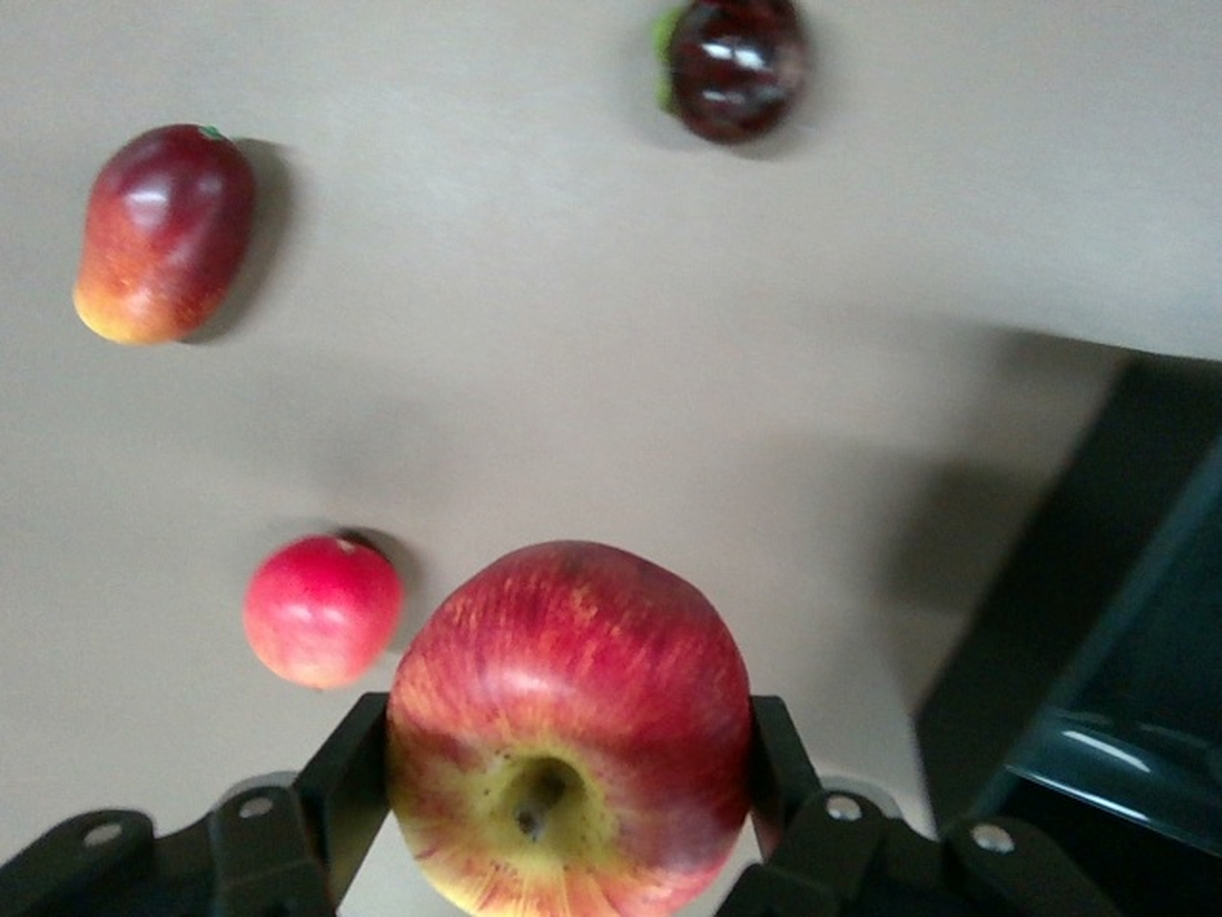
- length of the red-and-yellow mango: 10.4 centimeters
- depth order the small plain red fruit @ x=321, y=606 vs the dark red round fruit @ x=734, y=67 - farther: The small plain red fruit
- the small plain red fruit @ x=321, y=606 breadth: 7.5 centimeters
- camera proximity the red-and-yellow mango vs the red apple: The red apple
